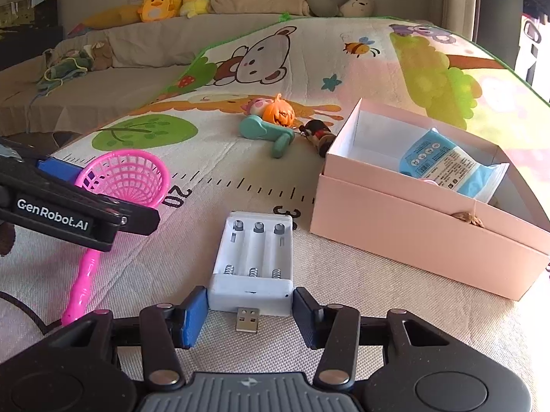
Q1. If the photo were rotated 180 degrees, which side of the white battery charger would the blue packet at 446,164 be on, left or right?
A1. Left.

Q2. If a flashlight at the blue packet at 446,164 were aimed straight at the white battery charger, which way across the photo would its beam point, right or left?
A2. Left.

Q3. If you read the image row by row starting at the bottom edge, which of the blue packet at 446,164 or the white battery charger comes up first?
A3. The white battery charger.

